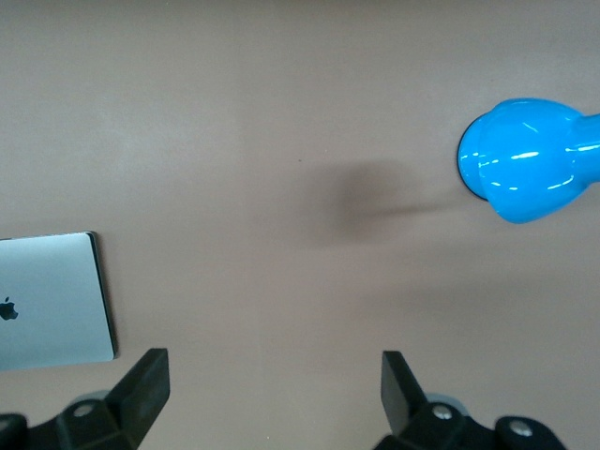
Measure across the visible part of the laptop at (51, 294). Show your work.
Actual span ≈ 21.1 cm
Endpoints: (46, 236), (58, 365)
Span in the image = sqrt((58 - 46)^2 + (365 - 236)^2) = 130 px
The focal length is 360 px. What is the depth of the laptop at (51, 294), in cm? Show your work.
Distance = focal length * actual span / span in the image = 360 * 21.1 / 130 = 58.4 cm
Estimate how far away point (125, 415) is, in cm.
11.4
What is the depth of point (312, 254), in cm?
57.2
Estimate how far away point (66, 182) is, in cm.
55.2
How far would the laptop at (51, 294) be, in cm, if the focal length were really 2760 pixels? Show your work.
Distance = focal length * actual span / span in the image = 2760 * 21.1 / 130 = 448.0 cm
